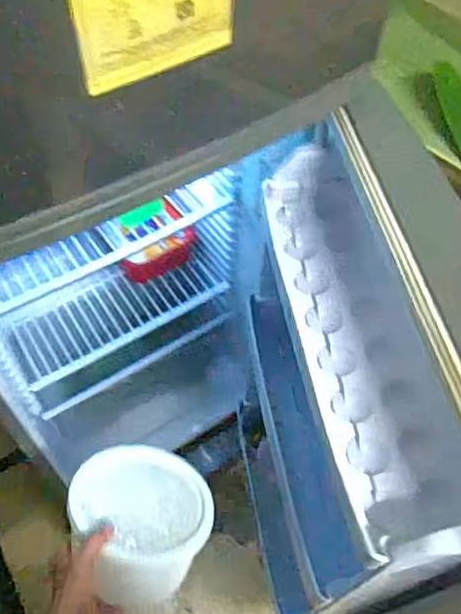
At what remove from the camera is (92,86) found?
1.302ft

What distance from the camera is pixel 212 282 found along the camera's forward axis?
1132mm

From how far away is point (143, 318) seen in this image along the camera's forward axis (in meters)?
1.105

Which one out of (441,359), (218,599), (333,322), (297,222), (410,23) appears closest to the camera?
(441,359)

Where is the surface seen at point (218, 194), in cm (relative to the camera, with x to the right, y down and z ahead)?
(-2.3, -18.6, 92.7)

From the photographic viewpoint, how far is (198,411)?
1.299m

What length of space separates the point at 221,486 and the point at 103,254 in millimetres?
683

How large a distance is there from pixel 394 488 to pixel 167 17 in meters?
0.431

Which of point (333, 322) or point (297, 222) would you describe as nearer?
point (333, 322)

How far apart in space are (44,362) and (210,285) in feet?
1.170

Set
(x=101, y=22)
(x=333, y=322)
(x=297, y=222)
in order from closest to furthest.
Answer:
1. (x=101, y=22)
2. (x=333, y=322)
3. (x=297, y=222)

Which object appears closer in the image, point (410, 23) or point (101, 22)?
point (101, 22)

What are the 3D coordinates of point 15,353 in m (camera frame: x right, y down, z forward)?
(-0.411, 0.090, 1.037)

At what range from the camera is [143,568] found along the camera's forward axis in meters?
0.605

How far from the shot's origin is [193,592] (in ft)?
4.087

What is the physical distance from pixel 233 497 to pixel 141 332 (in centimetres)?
48.0

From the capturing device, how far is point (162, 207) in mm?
914

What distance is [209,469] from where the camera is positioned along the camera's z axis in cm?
131.0

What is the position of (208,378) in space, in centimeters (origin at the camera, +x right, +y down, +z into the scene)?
(-5.5, 16.8, 130.0)

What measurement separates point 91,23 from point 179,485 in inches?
20.46

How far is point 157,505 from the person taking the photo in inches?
25.50

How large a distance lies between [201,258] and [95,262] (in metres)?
0.303

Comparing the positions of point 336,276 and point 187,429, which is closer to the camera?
point 336,276
